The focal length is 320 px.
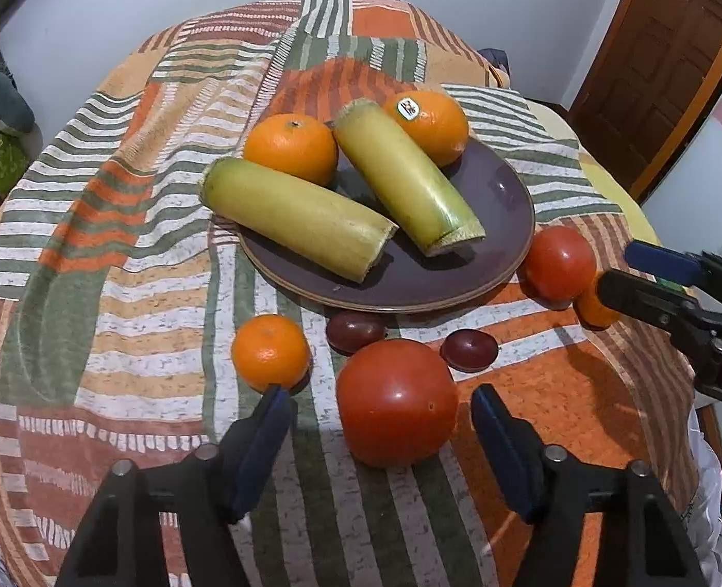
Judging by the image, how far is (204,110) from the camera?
0.243 m

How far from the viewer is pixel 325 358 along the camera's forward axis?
0.146m

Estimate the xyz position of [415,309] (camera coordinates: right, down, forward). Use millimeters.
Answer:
(24, 7, 142)

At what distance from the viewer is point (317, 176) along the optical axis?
0.607 ft

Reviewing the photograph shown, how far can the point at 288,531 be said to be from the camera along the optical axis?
9.6 cm

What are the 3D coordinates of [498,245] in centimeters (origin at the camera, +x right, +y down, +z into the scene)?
(7.9, -2.8, 17.0)

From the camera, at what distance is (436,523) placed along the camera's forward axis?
0.315 ft

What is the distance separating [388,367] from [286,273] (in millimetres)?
81

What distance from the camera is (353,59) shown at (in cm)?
31.2

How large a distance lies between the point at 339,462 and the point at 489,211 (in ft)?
0.570

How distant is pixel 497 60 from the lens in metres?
1.031

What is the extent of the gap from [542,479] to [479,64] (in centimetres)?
58.0

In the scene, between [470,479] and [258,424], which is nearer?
[258,424]

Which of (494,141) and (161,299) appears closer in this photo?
(161,299)

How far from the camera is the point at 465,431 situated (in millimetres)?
125

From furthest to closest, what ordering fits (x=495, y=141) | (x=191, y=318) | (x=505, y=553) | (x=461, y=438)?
1. (x=495, y=141)
2. (x=191, y=318)
3. (x=461, y=438)
4. (x=505, y=553)

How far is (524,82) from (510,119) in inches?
69.41

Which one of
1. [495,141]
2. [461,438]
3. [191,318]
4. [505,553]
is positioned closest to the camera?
[505,553]

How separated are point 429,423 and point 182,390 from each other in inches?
4.56

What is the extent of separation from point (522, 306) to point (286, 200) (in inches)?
5.54

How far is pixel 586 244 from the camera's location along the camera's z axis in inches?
5.89

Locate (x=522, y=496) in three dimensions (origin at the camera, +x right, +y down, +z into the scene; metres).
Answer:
(0.040, 0.051, 0.060)

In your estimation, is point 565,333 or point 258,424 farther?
point 565,333
